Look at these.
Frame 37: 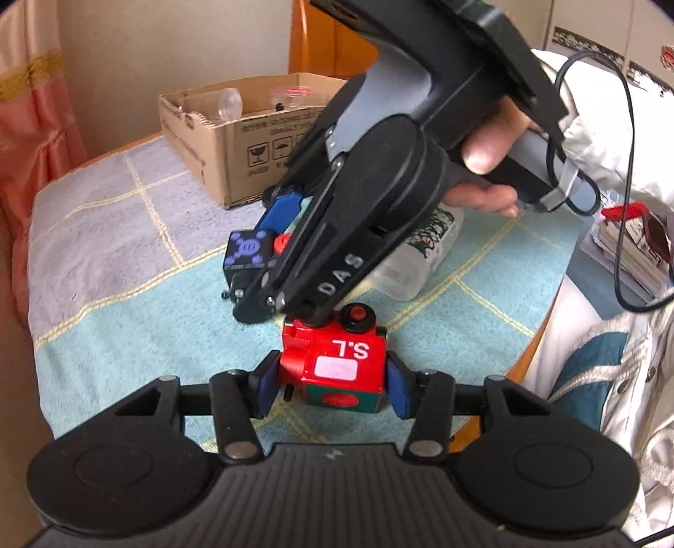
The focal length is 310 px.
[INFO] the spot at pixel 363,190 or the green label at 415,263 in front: The spot at pixel 363,190.
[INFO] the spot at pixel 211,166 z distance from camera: 23.4 cm.
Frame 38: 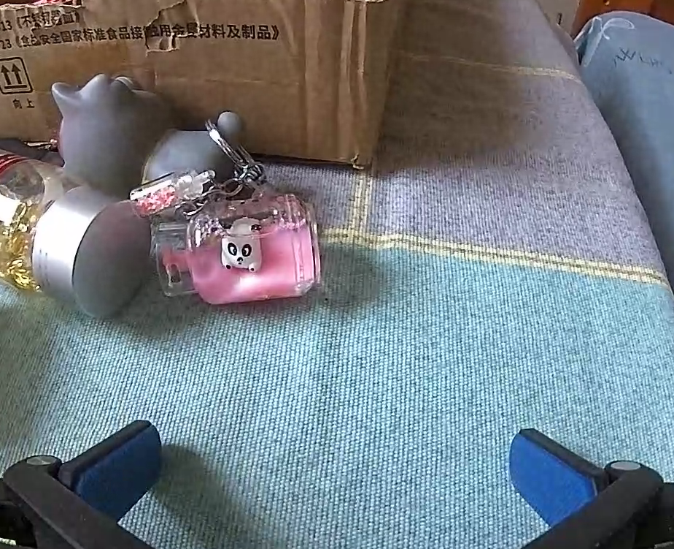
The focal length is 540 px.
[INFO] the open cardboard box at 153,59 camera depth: 19.3 cm.
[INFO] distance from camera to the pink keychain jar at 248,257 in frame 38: 16.7 cm.
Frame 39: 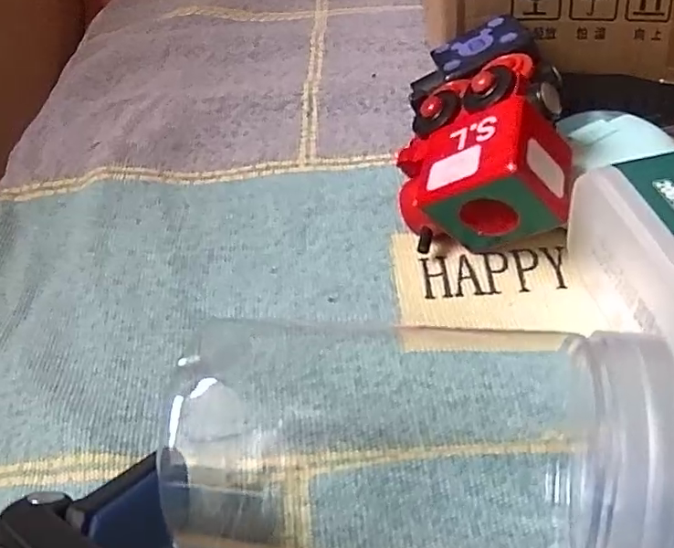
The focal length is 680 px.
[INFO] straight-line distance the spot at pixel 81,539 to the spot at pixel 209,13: 33.9 cm.
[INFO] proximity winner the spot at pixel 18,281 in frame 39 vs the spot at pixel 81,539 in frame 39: The spot at pixel 81,539 in frame 39.
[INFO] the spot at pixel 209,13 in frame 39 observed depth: 36.5 cm.
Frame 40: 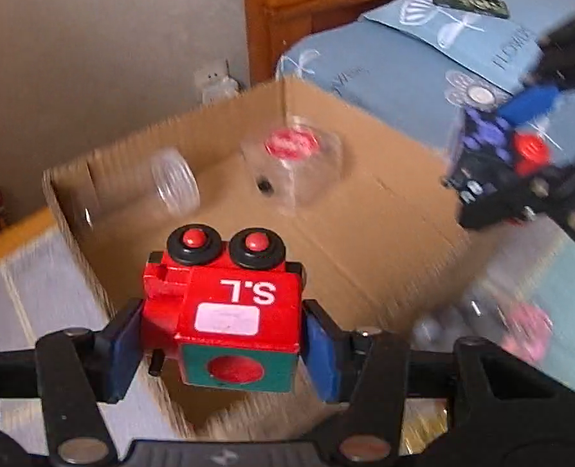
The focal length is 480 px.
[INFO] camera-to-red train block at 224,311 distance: 13.4 cm.
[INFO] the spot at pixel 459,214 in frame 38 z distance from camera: 21.4 cm.
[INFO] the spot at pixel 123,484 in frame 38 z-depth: 11.1 cm.
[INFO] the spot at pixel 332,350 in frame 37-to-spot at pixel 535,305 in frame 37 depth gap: 7.6 cm.
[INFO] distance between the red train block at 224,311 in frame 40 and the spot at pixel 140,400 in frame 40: 19.3 cm.
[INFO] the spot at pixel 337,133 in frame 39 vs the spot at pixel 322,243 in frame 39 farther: The spot at pixel 337,133 in frame 39.
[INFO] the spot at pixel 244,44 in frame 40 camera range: 105.8 cm.
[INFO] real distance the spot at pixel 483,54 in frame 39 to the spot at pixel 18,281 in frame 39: 18.3 cm.
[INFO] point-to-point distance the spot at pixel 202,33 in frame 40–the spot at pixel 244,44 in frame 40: 12.3 cm.
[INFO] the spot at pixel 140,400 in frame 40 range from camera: 28.9 cm.
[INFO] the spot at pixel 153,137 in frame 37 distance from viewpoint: 38.8 cm.
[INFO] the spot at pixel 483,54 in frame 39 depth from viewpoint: 23.3 cm.
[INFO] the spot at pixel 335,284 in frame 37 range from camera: 11.1 cm.
